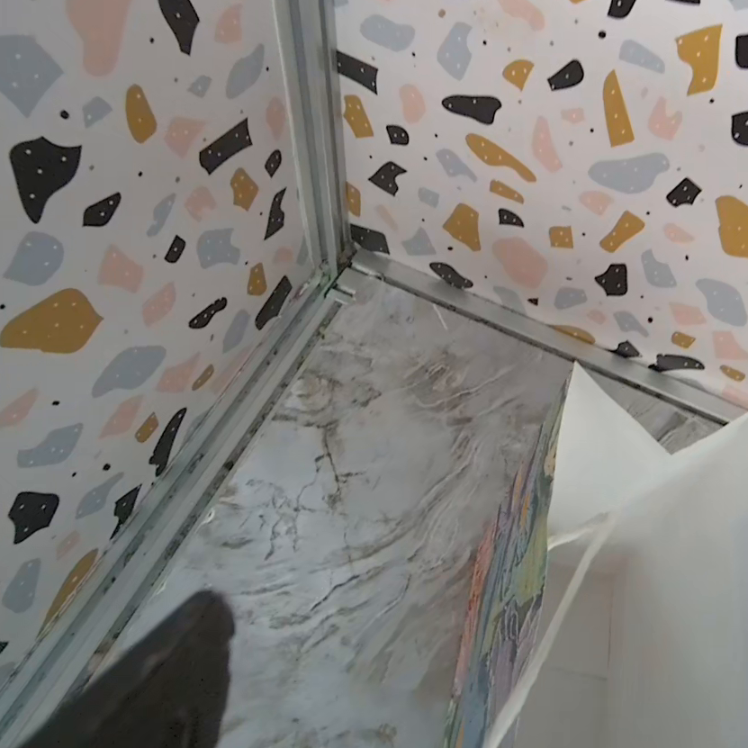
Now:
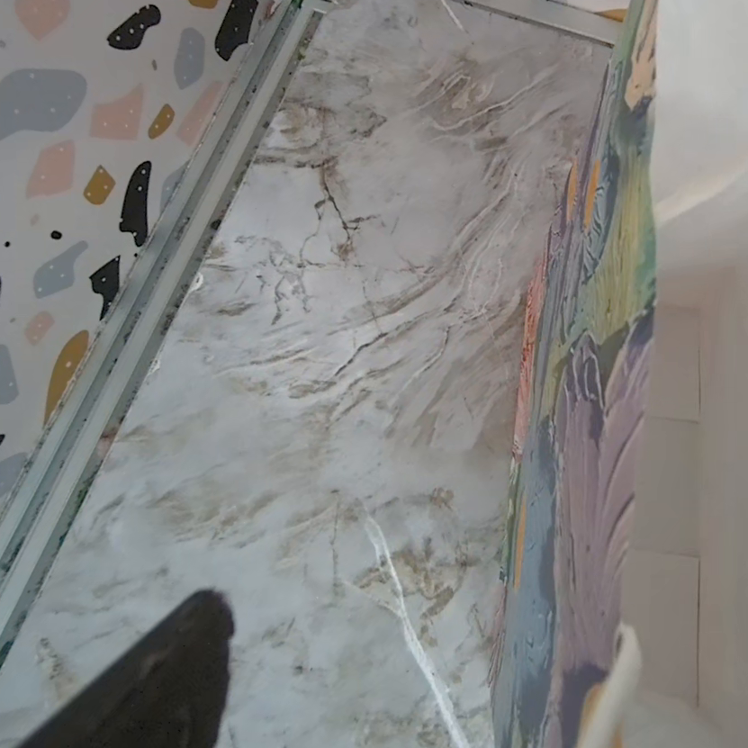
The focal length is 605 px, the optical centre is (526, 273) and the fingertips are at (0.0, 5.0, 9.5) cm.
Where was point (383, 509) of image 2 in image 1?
[335, 741]
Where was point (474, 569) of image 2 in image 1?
out of view
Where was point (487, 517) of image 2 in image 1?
out of view
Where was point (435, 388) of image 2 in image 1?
[392, 629]
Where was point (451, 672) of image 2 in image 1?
out of view
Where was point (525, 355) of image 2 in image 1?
[470, 605]
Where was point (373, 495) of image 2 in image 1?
[327, 726]
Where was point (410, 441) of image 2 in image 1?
[365, 677]
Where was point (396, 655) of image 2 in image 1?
out of view
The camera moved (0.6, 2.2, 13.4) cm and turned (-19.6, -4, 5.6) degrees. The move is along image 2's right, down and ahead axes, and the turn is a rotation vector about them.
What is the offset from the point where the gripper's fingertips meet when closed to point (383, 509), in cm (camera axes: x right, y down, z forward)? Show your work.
Same point in image 1: (335, 741)
Lens distortion: small, but non-square pixels can throw off triangulation
Depth ≈ 33.5 cm
Right of the camera ≈ -7.9 cm
Down from the camera ≈ 12.2 cm
Offset = (right, down, depth) - fingertips = (-7.9, 12.2, 33.5) - (0.0, 5.0, 9.5) = (-7.9, 7.2, 24.0) cm
Between the fingers? no
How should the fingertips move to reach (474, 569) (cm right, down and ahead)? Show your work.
Same point in image 1: out of view, so can't triangulate
Depth ≈ 32.6 cm
Right of the camera ≈ -2.8 cm
Down from the camera ≈ 14.9 cm
Offset = (right, down, depth) - fingertips = (-2.8, 14.9, 32.6) - (0.0, 5.0, 9.5) = (-2.8, 9.9, 23.1) cm
Between the fingers? no
